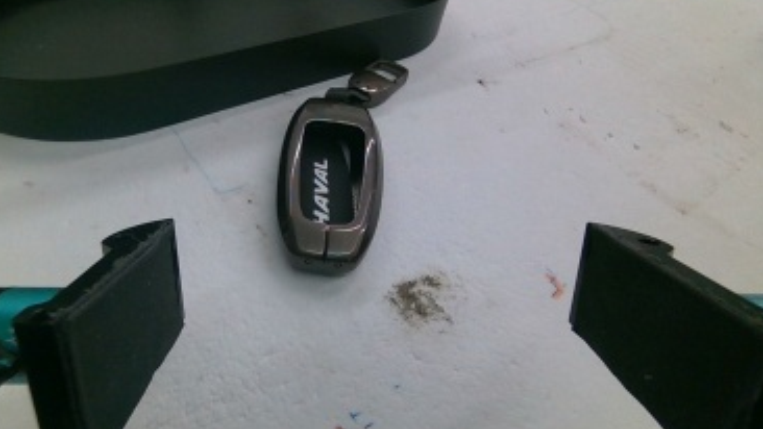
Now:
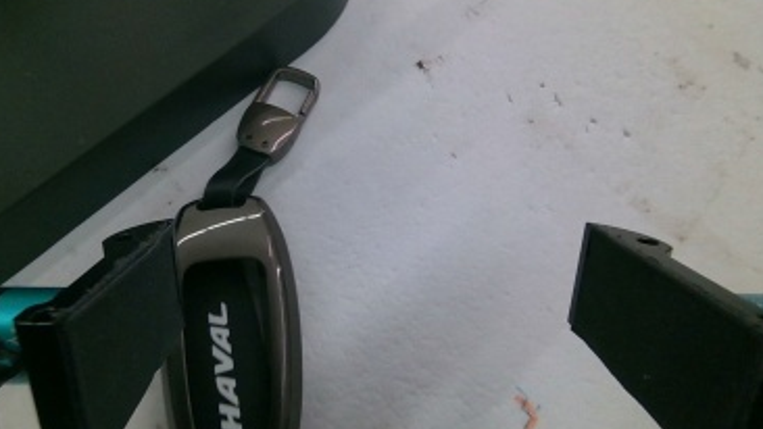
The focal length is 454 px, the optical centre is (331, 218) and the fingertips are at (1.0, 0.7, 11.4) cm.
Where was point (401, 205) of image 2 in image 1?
[461, 147]
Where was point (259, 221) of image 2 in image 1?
[364, 112]
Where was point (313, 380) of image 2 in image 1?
[383, 227]
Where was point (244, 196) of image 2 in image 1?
[355, 99]
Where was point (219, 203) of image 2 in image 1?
[336, 100]
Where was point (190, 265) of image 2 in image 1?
[311, 121]
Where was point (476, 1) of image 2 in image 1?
[523, 59]
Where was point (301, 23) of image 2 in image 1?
[400, 36]
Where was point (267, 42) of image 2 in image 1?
[372, 38]
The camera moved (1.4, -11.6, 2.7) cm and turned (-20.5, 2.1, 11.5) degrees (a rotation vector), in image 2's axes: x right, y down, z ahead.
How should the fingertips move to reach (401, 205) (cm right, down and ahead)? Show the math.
Same point in image 1: (461, 147)
Lens distortion: small
Corrected for the turn = (461, 147) rotated by (20.5, -2.1, -11.5) degrees = (424, -63)
Parallax in y = -63 - 205 = -268 px
Pixels from centre = -63 - 218 = -281 px
Depth = (focal length * move down - pixels from centre * move ahead) / parallax = (454 * (-11.6) - (-281) * 2.7) / (-268) = (-5266.4 - (-758.7)) / (-268) = -4507.7 / (-268) = 16.8 cm
Right of the camera = (x - centre x) * depth / focal length = (401 - 331) * 16.8 / 454 = 2.6 cm
Down from the camera = (y - centre y) * depth / focal length = (205 - 218) * 16.8 / 454 = -0.5 cm
From the fingertips = (right, down, depth) - fingertips = (2.6, -0.5, 16.8) - (1.0, 0.7, 11.4) = (1.6, -1.2, 5.4) cm
Between the fingers? no
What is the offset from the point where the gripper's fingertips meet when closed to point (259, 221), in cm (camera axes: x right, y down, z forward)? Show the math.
Same point in image 1: (364, 112)
Lens distortion: small
Corrected for the turn = (364, 112) rotated by (20.5, -2.1, -11.5) degrees = (308, -86)
Parallax in y = -86 - 221 = -307 px
Pixels from centre = -86 - 218 = -304 px
Depth = (focal length * move down - pixels from centre * move ahead) / parallax = (454 * (-11.6) - (-304) * 2.7) / (-307) = (-5266.4 - (-820.8)) / (-307) = -4445.6 / (-307) = 14.5 cm
Right of the camera = (x - centre x) * depth / focal length = (259 - 331) * 14.5 / 454 = -2.3 cm
Down from the camera = (y - centre y) * depth / focal length = (221 - 218) * 14.5 / 454 = 0.1 cm
From the fingertips = (right, down, depth) - fingertips = (-2.3, 0.1, 14.5) - (1.0, 0.7, 11.4) = (-3.3, -0.6, 3.1) cm
Between the fingers? no
